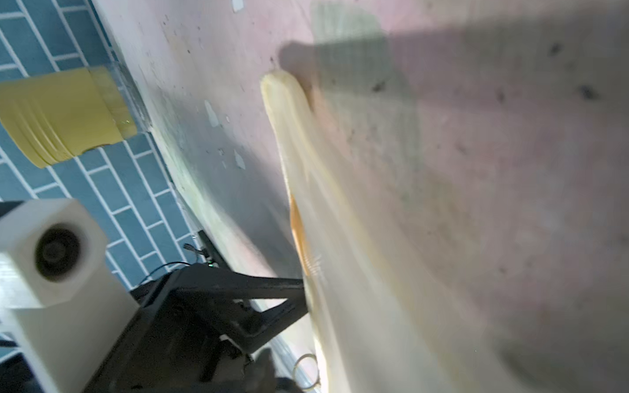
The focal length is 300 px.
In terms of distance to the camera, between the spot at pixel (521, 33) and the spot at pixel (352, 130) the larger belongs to the spot at pixel (352, 130).
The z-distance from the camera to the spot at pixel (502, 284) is 6 cm.
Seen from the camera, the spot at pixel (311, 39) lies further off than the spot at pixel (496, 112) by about 3 cm.
